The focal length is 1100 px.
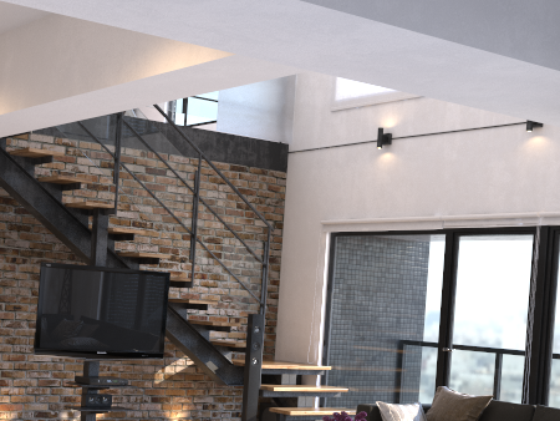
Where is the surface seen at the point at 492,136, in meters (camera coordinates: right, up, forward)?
(1.74, 0.60, 9.27)

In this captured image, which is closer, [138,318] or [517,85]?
[517,85]

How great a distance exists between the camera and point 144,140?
30.5ft

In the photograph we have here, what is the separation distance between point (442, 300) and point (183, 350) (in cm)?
241

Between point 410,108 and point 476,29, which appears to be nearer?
point 476,29

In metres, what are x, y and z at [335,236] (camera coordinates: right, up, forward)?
(0.54, -0.25, 10.80)

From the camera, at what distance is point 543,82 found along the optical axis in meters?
3.65

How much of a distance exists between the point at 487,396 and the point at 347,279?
259cm

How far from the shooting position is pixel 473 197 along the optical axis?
9354mm

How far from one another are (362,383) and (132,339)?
235 centimetres

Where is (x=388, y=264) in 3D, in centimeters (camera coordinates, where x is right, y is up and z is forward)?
(100, -50, 1017)

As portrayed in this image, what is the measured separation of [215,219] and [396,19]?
6.73 metres

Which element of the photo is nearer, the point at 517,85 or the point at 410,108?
the point at 517,85

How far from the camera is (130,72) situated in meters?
4.91

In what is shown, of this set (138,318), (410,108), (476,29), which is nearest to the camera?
(476,29)

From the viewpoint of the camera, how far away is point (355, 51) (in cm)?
338

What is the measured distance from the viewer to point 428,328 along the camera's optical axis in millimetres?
9678

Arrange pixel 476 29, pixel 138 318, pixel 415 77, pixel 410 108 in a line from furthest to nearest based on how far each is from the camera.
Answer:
pixel 410 108, pixel 138 318, pixel 415 77, pixel 476 29

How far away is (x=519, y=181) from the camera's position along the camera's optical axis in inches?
354

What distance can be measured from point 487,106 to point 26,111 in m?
2.74

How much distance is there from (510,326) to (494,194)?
109cm

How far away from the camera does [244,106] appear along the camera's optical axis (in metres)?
11.0

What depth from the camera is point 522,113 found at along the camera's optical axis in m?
4.20
